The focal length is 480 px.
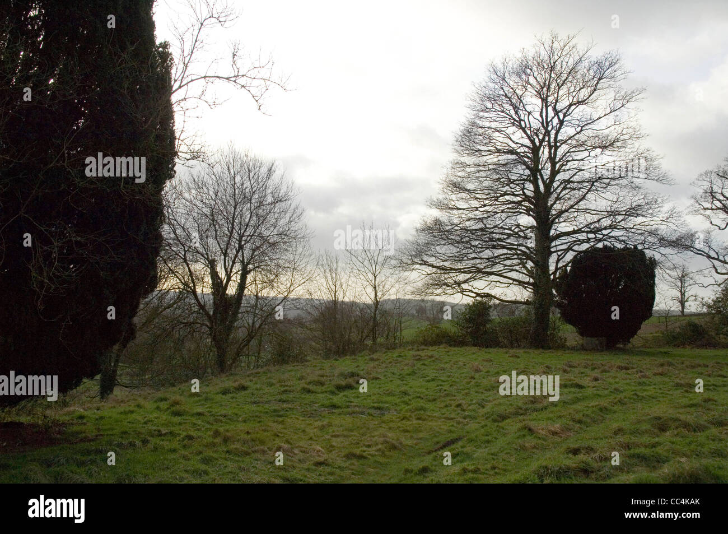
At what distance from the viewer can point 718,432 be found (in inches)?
269

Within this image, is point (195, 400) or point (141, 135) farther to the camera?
point (195, 400)

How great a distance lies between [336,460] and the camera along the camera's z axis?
6.90m

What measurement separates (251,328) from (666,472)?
20.0 meters

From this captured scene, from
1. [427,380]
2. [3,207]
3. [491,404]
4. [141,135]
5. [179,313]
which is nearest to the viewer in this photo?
[3,207]

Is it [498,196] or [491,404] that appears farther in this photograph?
[498,196]

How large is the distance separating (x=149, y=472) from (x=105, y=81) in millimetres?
5553

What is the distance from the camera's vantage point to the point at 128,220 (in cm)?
746

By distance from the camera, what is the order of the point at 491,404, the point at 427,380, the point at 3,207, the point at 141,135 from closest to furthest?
the point at 3,207, the point at 141,135, the point at 491,404, the point at 427,380

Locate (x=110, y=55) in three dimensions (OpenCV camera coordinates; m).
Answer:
(-3.88, -3.23, 7.32)

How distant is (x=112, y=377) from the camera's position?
21234 mm

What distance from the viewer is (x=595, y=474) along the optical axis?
18.2 feet

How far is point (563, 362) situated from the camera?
611 inches

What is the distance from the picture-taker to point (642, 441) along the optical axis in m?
6.54

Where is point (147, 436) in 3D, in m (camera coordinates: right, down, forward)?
(-3.46, 2.70, 7.62)

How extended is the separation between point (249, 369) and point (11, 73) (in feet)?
47.0

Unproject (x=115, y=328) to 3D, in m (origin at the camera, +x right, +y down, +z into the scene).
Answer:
(-4.00, 0.99, 7.69)

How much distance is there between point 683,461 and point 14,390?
8634mm

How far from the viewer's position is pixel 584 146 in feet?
67.3

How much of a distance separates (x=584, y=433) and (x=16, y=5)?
10212 mm

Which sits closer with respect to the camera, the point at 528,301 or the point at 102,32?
the point at 102,32

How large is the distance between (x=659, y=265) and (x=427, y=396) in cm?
1345

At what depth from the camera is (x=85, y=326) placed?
7.26 meters
